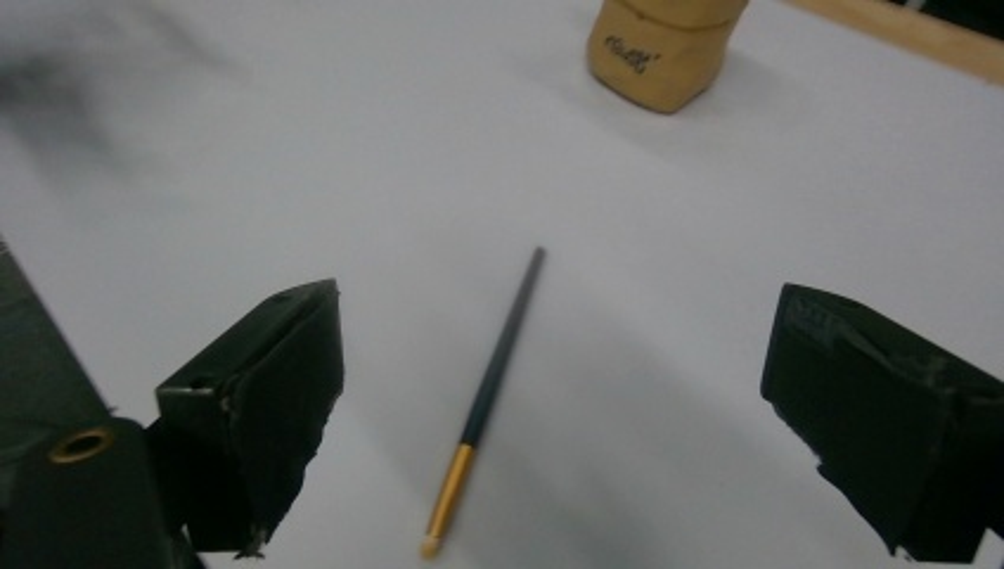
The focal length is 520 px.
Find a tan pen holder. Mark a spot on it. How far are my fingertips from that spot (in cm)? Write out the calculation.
Where the fingertips would meet: pixel (541, 314), depth ≈ 11.2 cm
Tan pen holder: pixel (657, 39), depth ≈ 28.8 cm
Ahead = object depth − fingertip depth = 28.8 − 11.2 = 17.6 cm
Right of the fingertips ≈ 7.9 cm
Down from the fingertips ≈ -14.4 cm
Distance = √(ahead² + right² + down²) = √(17.6² + 7.9² + (-14.4)²) = 24.1 cm
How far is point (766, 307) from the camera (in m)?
0.25
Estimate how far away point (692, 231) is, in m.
0.28
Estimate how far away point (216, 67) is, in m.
0.36
